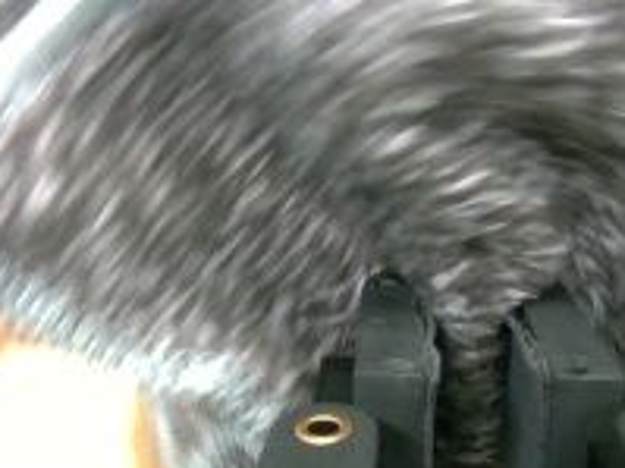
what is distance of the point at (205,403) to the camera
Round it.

roughly 4 in

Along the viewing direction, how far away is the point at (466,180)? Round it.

roughly 4 in

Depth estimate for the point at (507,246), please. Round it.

roughly 4 in

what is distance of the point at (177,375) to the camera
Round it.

roughly 4 in

